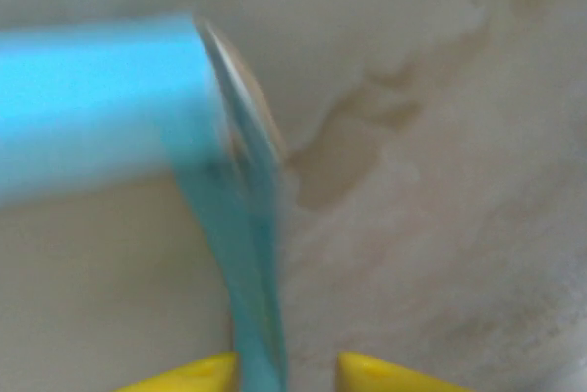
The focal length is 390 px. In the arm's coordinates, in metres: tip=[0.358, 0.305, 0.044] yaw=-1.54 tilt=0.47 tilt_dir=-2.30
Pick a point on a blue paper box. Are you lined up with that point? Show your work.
Blue paper box: at (89, 102)
Going straight down, the gripper lands at: (248, 269)
Offset right in the picture ≈ -0.024 m
Offset up in the picture ≈ 0.062 m
Picture right, in the arm's axes = (cos(yaw), sin(yaw)) = (cos(-1.54), sin(-1.54)) = (0.031, -1.000)
Picture up, in the arm's axes = (-sin(yaw), cos(yaw)) = (1.000, 0.031)
Move = offset right · picture right + offset up · picture up = -0.024 · (0.031, -1.000) + 0.062 · (1.000, 0.031) = (0.061, 0.026) m
Goal = tip + move = (0.358, 0.305) + (0.061, 0.026) = (0.419, 0.331) m
Distance to move = √(0.061² + 0.026²) = 0.066 m
Lined up (within 0.02 m)? 0.066 ≥ 0.02, so no
